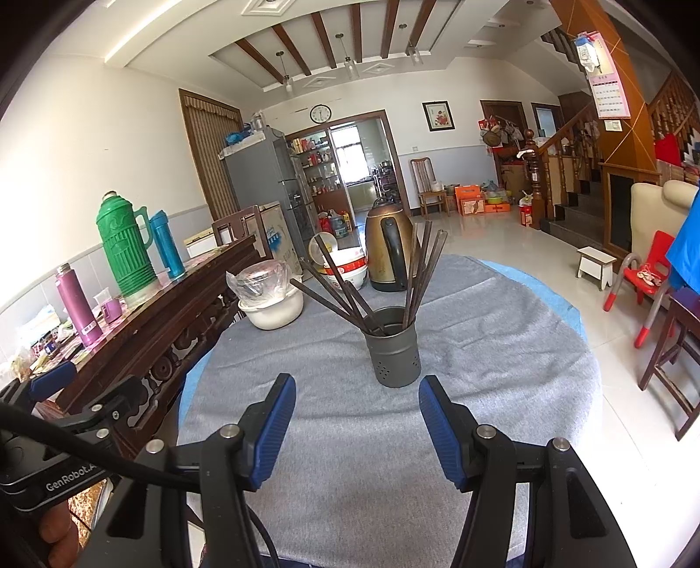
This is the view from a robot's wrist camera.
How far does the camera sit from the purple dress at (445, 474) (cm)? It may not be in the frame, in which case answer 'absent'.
absent
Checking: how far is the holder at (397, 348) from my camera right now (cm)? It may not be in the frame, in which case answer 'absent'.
About 36 cm
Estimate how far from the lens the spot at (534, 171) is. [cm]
About 228 cm
